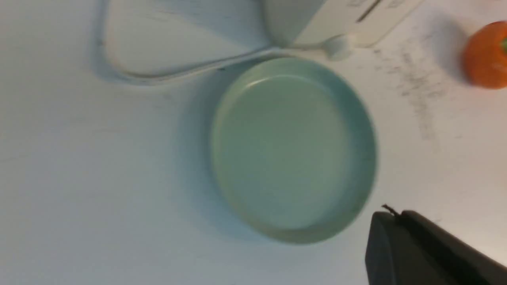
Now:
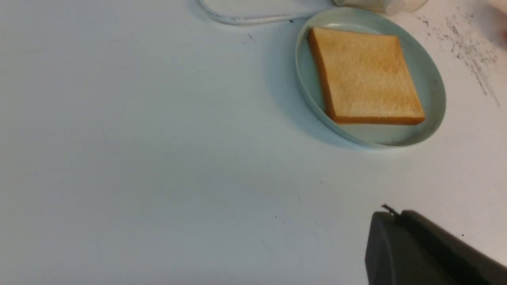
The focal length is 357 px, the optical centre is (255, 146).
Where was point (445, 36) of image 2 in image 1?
[395, 68]
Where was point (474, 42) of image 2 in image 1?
[425, 72]
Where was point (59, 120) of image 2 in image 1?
out of view
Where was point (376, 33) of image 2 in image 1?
[317, 80]
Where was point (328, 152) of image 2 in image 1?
[254, 239]
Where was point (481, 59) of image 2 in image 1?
[429, 94]
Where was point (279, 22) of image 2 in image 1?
[206, 73]
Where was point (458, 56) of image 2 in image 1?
[403, 94]
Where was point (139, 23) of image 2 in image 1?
[20, 92]
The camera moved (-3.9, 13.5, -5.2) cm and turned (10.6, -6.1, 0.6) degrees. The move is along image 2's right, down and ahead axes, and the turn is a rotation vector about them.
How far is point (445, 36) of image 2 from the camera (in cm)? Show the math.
Match in image 1: (395, 68)
Lens distortion: small
With the camera's turn undone = (395, 68) rotated by (-10.6, 6.1, -0.6) degrees = (436, 132)
Shift in y = 132 - 36 = 96 px
Pixels from centre = 132 - 146 = -14 px
Depth = (focal length × move down - pixels from centre × move ahead) / shift = (357 × 13.5 - (-14) × (-5.2)) / 96 = (4819.5 - 72.8) / 96 = 4746.7 / 96 = 49.4 cm
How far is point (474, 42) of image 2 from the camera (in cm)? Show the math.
Match in image 1: (425, 72)
Lens distortion: small
With the camera's turn undone = (425, 72) rotated by (-10.6, 6.1, -0.6) degrees = (469, 135)
Shift in y = 135 - 42 = 93 px
Pixels from centre = 135 - 146 = -11 px
Depth = (focal length × move down - pixels from centre × move ahead) / shift = (357 × 13.5 - (-11) × (-5.2)) / 93 = (4819.5 - 57.2) / 93 = 4762.3 / 93 = 51.2 cm
